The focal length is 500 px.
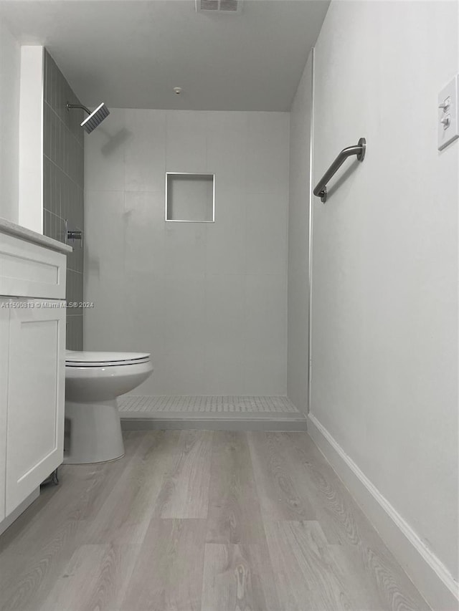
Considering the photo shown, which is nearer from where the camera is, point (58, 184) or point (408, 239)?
point (408, 239)

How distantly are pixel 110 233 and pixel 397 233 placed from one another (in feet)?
8.31

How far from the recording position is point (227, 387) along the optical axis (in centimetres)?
353

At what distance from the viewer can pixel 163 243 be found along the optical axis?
11.6 ft

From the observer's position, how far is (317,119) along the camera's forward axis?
2.54 metres

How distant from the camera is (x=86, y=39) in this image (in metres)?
2.59

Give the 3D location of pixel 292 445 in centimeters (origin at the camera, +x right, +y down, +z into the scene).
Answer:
(30, 68, 242)

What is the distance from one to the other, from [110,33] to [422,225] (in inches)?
82.3

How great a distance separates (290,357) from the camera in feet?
11.1

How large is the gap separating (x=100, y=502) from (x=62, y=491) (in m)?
0.19

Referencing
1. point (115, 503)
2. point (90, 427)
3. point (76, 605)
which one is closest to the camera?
point (76, 605)

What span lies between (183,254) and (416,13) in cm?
246

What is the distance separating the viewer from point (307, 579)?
1161 millimetres

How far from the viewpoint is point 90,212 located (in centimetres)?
349

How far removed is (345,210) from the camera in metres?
1.95

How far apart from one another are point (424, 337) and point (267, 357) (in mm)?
2413

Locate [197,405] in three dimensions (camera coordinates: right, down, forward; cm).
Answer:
(-20, 63, 313)

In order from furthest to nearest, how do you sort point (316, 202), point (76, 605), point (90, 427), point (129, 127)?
point (129, 127) → point (316, 202) → point (90, 427) → point (76, 605)

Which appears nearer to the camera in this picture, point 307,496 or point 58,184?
point 307,496

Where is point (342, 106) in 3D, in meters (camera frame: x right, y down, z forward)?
(0.45, -0.80, 2.00)

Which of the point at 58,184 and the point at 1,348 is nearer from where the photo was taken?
the point at 1,348

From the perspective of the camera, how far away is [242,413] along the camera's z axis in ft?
9.21

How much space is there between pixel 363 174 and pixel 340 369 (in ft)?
2.52
